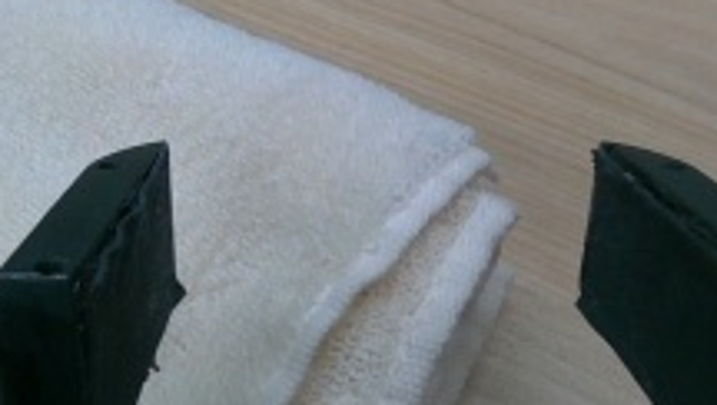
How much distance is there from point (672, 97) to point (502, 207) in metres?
0.089

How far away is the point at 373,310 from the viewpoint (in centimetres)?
11.4

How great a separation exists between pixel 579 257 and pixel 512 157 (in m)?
0.030

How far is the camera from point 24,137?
130 mm

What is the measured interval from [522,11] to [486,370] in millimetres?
105

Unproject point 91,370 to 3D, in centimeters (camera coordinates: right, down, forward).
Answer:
(-2.6, 1.6, 6.9)

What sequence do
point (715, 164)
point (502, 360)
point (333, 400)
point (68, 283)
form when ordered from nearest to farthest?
point (68, 283) → point (333, 400) → point (502, 360) → point (715, 164)

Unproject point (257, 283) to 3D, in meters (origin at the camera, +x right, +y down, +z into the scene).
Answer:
(-0.017, 0.013, 0.118)

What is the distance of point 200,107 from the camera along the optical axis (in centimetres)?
13.0

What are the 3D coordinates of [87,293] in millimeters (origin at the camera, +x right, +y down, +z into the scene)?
(-26, 9, 68)

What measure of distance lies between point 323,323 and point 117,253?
0.144ft

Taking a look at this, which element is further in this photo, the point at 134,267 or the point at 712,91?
the point at 712,91

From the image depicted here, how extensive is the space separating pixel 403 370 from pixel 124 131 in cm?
6.5

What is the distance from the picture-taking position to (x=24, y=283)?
0.212 ft

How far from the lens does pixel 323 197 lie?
0.397 ft

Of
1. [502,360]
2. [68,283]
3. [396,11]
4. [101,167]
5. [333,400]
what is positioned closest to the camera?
[68,283]

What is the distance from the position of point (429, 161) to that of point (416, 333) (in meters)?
0.029

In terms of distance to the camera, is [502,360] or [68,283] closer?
[68,283]

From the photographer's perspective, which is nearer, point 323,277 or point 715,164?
point 323,277

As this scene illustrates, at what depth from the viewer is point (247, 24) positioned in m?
0.211

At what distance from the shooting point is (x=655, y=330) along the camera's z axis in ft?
0.282

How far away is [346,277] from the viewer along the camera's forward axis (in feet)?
0.374

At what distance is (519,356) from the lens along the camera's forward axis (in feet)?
0.516
